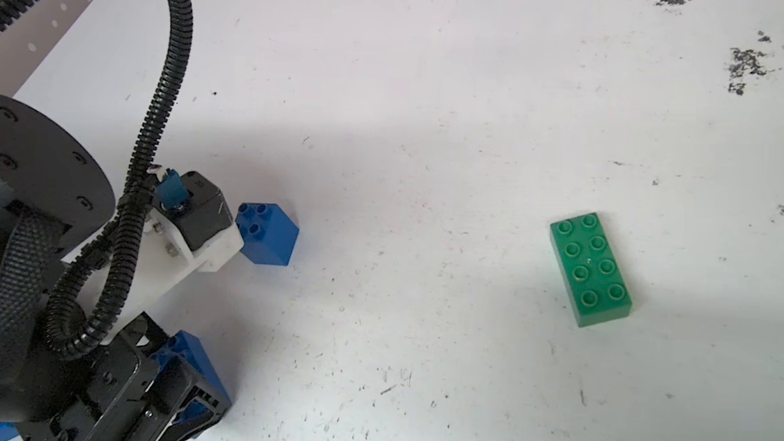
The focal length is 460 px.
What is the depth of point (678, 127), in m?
0.349
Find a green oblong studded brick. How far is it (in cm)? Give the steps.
Location: (594, 284)
Opposite edges: (575, 217), (606, 320)
Size in the image = √((606 − 575)² + (320 − 217)²) = 108 px
True size ≈ 6.5 cm
Depth = focal length × true size / size in the image = 460 × 6.5 / 108 = 27.7 cm
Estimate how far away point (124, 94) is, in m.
0.541
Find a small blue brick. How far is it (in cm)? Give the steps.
Location: (269, 233)
Opposite edges: (265, 264), (268, 203)
Size in the image = √((268 − 265)² + (264 − 203)²) = 61 px
True size ≈ 4.6 cm
Depth = focal length × true size / size in the image = 460 × 4.6 / 61 = 34.7 cm
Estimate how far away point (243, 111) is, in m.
0.475
